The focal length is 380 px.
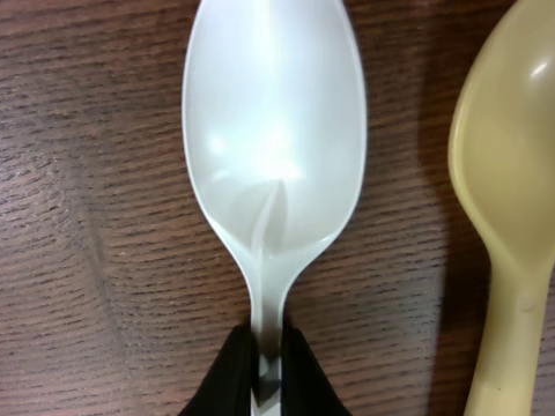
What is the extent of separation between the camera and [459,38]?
82 millimetres

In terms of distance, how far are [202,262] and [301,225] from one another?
2.7 centimetres

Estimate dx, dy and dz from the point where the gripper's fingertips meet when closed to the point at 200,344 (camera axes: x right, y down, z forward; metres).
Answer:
(-0.017, 0.001, 0.002)

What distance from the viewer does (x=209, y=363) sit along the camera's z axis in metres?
0.099

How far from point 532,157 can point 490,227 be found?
1.7 centimetres

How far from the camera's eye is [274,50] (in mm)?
73

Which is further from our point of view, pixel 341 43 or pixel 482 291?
pixel 482 291

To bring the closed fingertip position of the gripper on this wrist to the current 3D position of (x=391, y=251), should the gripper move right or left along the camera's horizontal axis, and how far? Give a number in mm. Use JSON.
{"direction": "right", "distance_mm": 31}

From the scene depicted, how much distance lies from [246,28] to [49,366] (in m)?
0.098

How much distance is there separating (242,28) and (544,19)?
57mm

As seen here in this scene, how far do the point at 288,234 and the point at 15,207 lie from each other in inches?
2.55

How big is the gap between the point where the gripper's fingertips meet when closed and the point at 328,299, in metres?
0.020

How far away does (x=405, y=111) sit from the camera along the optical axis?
85 millimetres

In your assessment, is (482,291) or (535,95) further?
(482,291)

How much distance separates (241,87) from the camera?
75 millimetres

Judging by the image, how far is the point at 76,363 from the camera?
97 mm

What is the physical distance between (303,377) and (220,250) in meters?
0.037

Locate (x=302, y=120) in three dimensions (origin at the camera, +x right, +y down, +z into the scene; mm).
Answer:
(5, -18, 77)

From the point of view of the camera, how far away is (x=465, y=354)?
0.332 feet

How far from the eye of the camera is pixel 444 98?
0.085m

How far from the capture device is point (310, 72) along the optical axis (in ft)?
0.247

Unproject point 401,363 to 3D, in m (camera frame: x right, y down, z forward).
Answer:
(0.033, 0.042, 0.101)

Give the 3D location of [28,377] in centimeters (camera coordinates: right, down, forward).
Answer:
(-6.7, 4.5, 9.7)
